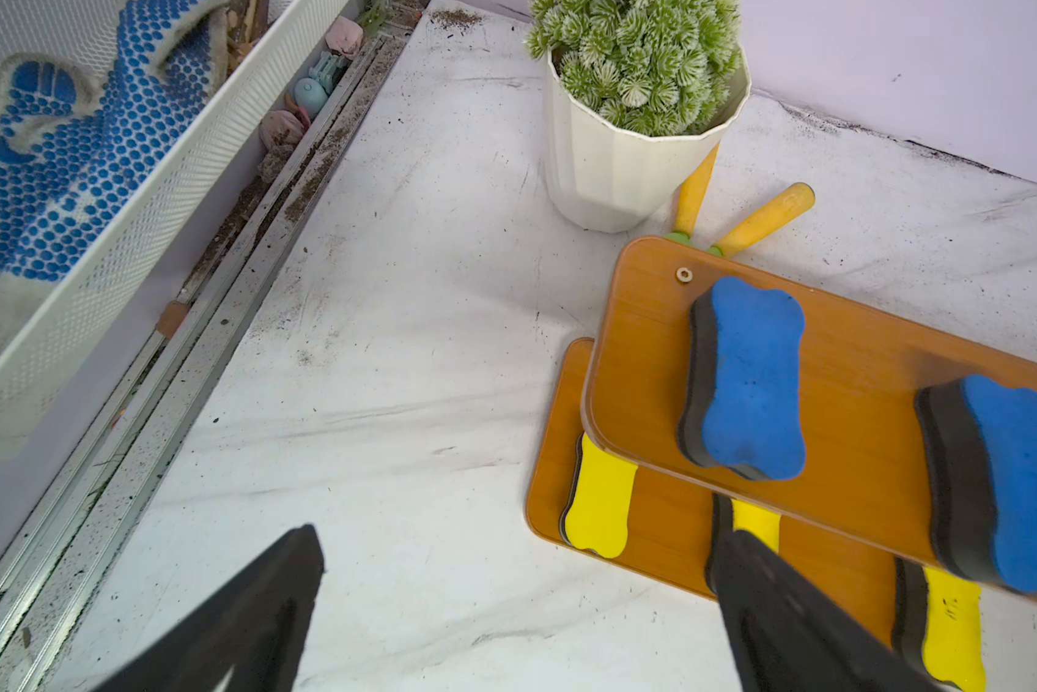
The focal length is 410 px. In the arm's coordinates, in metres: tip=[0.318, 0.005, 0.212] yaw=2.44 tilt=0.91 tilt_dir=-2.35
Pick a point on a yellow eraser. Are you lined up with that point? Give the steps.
Yellow eraser: pixel (604, 473)
Spot straight below the gripper: (491, 536)
Gap right in the image: about 0.070 m
Gap up in the image: about 0.035 m
Image right, in the arm's axes = (cos(yaw), sin(yaw)) = (cos(2.44), sin(2.44)) = (-0.764, 0.645)
Image up, in the arm's axes = (-sin(yaw), cos(yaw)) = (-0.645, -0.764)
Move = gap right * image right + gap up * image up = 0.070 * (-0.764, 0.645) + 0.035 * (-0.645, -0.764) = (-0.076, 0.018) m
New position = tip + move = (0.318, 0.005) + (-0.076, 0.018) = (0.242, 0.023) m
Length of the move = sqrt((-0.076)^2 + 0.018^2) = 0.078 m
Lined up (within 0.02 m)? 0.078 >= 0.02, so no
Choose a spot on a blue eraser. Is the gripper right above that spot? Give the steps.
Blue eraser: pixel (738, 430)
Spot straight below the gripper: (491, 536)
Gap right in the image: about 0.079 m
Gap up in the image: about 0.033 m
Image right, in the arm's axes = (cos(yaw), sin(yaw)) = (cos(2.44), sin(2.44)) = (-0.764, 0.645)
Image up, in the arm's axes = (-sin(yaw), cos(yaw)) = (-0.645, -0.764)
Move = gap right * image right + gap up * image up = 0.079 * (-0.764, 0.645) + 0.033 * (-0.645, -0.764) = (-0.082, 0.026) m
New position = tip + move = (0.318, 0.005) + (-0.082, 0.026) = (0.236, 0.031) m
Length of the move = sqrt((-0.082)^2 + 0.026^2) = 0.086 m
Lined up (within 0.02 m)? 0.086 >= 0.02, so no
